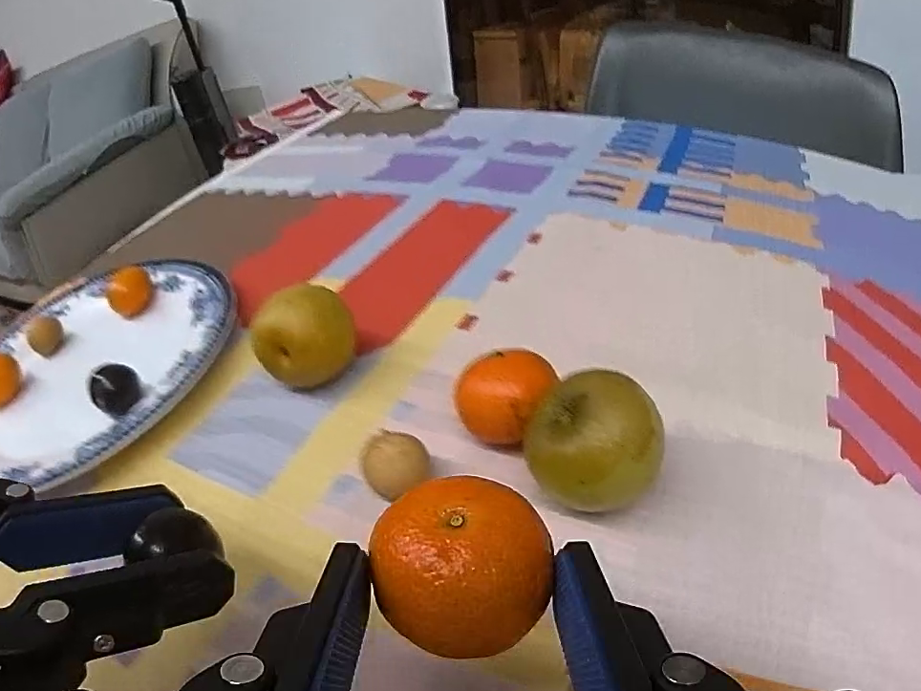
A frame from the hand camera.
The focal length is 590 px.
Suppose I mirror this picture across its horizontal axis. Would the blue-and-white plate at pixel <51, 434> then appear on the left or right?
left

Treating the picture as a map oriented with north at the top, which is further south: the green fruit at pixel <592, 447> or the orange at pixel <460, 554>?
the orange

